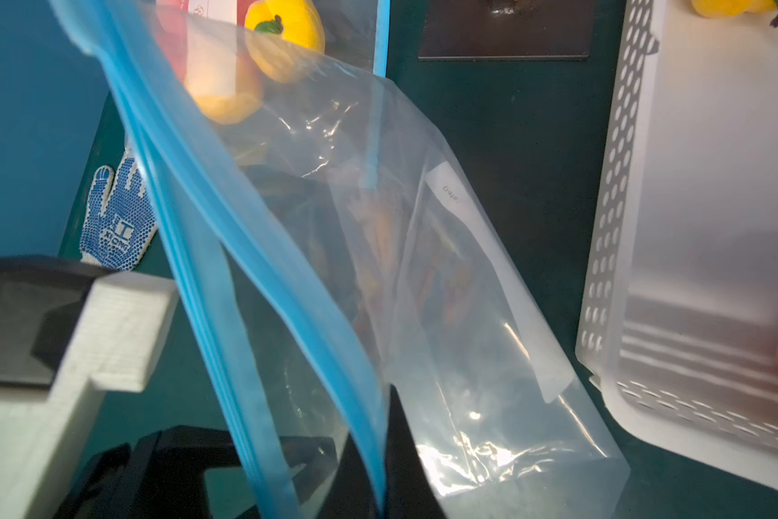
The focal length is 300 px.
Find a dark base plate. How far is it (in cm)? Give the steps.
Location: (503, 37)
Opposite edges: (426, 18), (594, 18)
Apparent size = 594 - 426 = 168 px
Physical size ≈ 14.2 cm
Depth = focal length * physical size / apparent size = 300 * 14.2 / 168 = 25.4 cm
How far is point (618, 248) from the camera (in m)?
0.15
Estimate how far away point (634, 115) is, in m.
0.17
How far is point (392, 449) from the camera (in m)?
0.07
